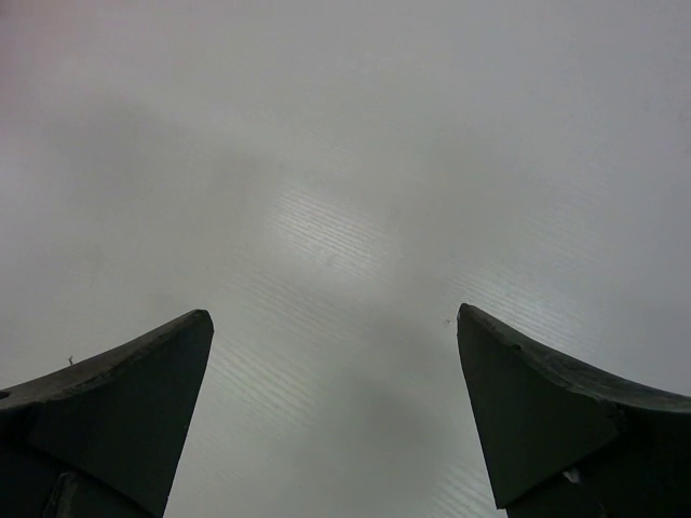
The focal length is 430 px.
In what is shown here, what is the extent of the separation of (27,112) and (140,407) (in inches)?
16.29

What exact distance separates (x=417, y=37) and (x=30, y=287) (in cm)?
37.3

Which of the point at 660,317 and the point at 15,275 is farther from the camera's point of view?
the point at 15,275

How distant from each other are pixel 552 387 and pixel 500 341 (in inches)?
1.09

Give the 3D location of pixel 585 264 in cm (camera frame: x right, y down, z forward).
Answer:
(15.1, 0.2, 26.9)

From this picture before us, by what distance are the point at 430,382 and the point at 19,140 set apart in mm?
412

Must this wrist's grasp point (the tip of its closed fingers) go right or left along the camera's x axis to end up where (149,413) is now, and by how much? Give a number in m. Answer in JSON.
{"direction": "left", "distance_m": 0.043}

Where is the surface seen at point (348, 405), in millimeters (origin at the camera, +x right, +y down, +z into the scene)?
(0, 96, 287)

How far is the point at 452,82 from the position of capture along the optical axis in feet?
1.003

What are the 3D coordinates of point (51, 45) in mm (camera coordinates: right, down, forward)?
(-275, -201, 391)

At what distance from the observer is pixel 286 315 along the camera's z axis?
1.002 feet

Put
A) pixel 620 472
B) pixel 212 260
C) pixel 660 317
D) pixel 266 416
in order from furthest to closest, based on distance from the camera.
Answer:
pixel 212 260, pixel 266 416, pixel 660 317, pixel 620 472

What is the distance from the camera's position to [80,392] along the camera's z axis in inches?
3.10

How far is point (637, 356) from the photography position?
0.255 meters

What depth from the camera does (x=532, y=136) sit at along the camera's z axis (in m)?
0.288

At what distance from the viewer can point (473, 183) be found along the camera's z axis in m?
0.292

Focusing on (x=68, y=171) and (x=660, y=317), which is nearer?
(x=660, y=317)

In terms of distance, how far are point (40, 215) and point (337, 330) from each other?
0.923 feet

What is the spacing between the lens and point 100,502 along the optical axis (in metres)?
0.083

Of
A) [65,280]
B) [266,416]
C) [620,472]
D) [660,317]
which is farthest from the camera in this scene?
[65,280]

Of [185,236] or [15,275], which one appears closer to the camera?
[185,236]

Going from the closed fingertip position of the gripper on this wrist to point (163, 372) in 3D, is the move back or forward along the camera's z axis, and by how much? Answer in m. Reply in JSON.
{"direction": "back", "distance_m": 0.039}

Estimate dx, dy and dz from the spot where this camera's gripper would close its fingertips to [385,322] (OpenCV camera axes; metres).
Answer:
(0.031, 0.021, 0.141)

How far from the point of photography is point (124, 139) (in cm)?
35.9

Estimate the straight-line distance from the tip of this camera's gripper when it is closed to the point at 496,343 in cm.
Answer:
5.9

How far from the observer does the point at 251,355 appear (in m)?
0.307

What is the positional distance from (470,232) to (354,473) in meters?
0.177
